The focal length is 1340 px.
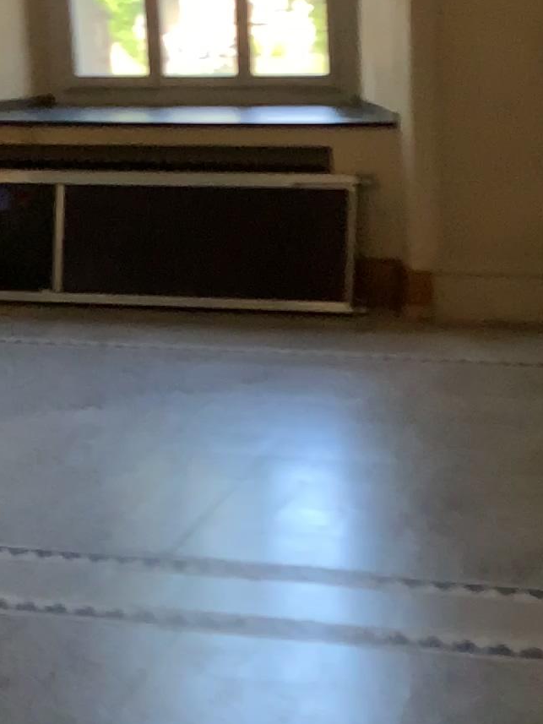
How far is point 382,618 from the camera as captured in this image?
325 cm

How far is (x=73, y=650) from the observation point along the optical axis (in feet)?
10.5

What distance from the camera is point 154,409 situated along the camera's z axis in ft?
16.2

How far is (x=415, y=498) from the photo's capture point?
399cm

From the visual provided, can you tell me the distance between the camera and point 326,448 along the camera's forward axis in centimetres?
447

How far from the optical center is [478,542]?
365 cm
